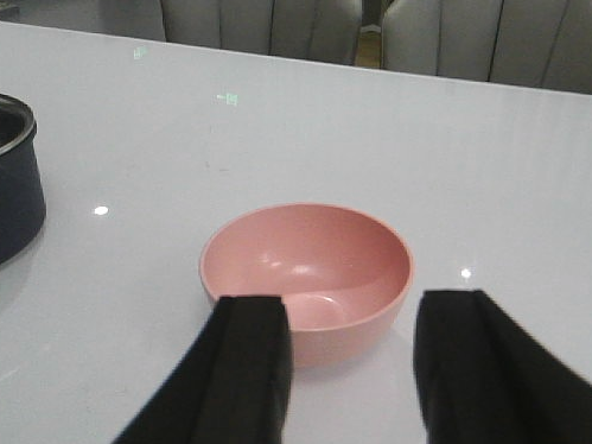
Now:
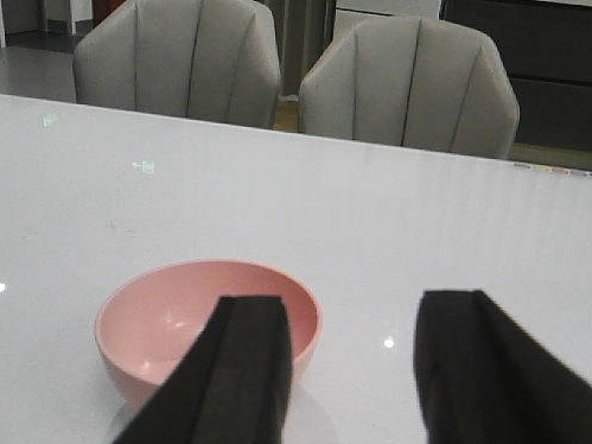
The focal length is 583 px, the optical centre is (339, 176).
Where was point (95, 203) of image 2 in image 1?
[189, 142]
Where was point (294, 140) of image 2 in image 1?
[374, 76]
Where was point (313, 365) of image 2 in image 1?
[404, 308]
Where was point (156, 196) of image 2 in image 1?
[245, 135]
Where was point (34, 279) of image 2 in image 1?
[139, 215]
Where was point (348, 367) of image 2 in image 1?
hidden
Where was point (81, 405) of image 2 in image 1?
[187, 334]
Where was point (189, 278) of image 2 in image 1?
[282, 219]
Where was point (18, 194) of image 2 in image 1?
[119, 132]
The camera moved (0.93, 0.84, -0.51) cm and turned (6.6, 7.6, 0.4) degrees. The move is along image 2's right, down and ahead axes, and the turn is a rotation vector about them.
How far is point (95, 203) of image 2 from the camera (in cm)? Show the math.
Match in image 1: (189, 142)
Lens distortion: small
Corrected for the turn = (189, 142) rotated by (-6.6, -7.6, -0.4) degrees = (103, 211)
Disparity in x = 103 − 95 = 8 px, too small to triangulate
Depth by eye ≈ 62.6 cm
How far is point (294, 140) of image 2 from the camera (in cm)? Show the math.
Match in image 1: (374, 76)
Lens distortion: small
Corrected for the turn = (374, 76) rotated by (-6.6, -7.6, -0.4) degrees = (296, 144)
Disparity in y = 144 − 140 = 4 px, too small to triangulate
Depth by eye ≈ 90.1 cm
